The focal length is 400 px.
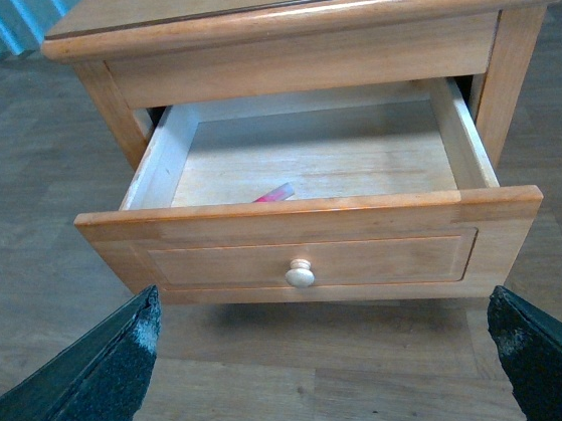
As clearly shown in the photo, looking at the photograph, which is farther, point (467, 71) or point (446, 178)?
point (446, 178)

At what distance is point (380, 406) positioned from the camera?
569 millimetres

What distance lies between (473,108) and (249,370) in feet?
1.609

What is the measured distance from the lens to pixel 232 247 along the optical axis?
13.50 inches

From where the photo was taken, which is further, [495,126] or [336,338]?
[336,338]

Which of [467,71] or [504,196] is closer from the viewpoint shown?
[504,196]

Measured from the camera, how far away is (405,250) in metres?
0.330

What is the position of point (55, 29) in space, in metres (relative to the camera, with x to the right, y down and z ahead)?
(-0.220, -0.177, 0.388)

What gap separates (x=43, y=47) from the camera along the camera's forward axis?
0.380m

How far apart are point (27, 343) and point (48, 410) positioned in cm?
83.2

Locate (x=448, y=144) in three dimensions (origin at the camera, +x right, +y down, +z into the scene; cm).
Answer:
(19.0, -7.5, 44.8)

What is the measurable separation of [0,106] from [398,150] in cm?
146.5

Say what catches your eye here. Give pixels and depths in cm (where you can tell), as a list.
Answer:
- open honey-coloured wooden drawer (394, 251): 33.2 cm
- stubby pink marker (274, 194)

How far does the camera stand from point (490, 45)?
35.4 centimetres

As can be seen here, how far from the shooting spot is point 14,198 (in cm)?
102.6

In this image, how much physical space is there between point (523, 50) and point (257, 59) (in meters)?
0.242

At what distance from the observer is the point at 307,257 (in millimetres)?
346

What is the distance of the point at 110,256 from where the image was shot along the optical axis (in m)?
0.370
